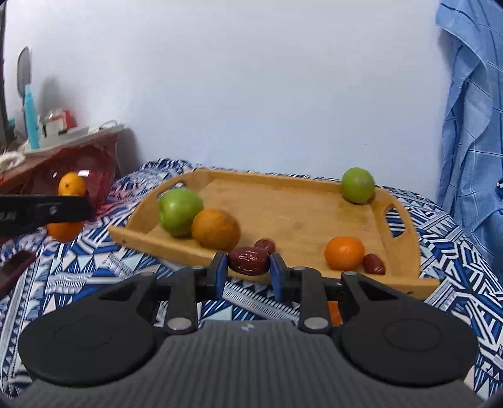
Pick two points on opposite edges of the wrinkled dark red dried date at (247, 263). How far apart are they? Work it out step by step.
Actual size: about 1.8 cm
Endpoints: (247, 275), (249, 246)
Apparent size = sqrt((249 - 247)^2 + (275 - 246)^2) = 29 px
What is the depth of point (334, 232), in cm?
28.6
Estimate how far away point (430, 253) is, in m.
0.247
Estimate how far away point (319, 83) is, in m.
0.494
